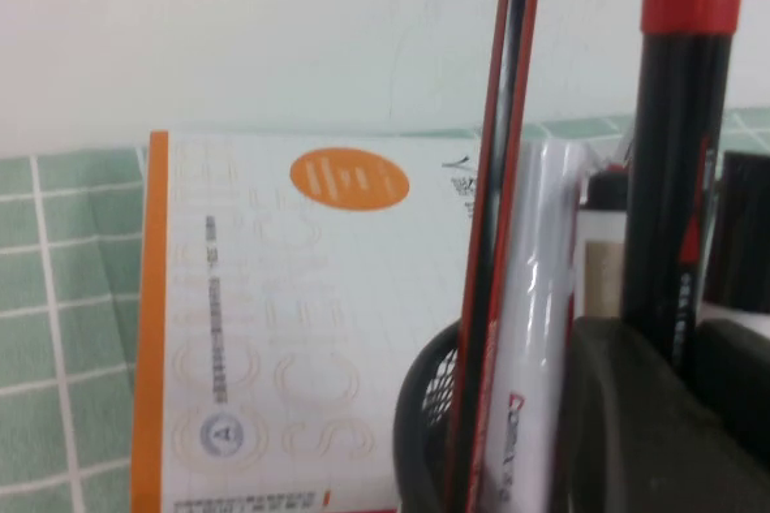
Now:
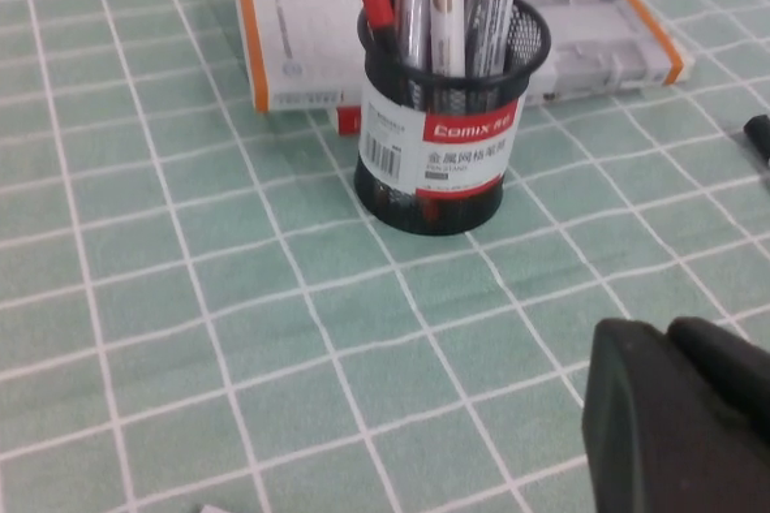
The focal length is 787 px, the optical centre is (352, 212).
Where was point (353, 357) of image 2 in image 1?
out of view
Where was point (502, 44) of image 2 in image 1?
out of view
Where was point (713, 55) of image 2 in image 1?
out of view
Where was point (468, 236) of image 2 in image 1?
out of view
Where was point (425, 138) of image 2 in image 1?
out of view
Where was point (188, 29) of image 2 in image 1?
[50, 296]
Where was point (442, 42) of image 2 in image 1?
hidden
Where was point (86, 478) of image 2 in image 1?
out of view
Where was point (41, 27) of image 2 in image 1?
out of view
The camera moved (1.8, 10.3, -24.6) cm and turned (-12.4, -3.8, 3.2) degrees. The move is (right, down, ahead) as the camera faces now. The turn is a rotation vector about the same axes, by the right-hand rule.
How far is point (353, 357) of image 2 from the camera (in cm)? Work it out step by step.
Same point in image 1: out of view, so can't triangulate
Estimated depth ≈ 37.0 cm
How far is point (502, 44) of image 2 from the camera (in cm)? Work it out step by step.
Same point in image 1: out of view, so can't triangulate
Estimated depth ≈ 37.6 cm
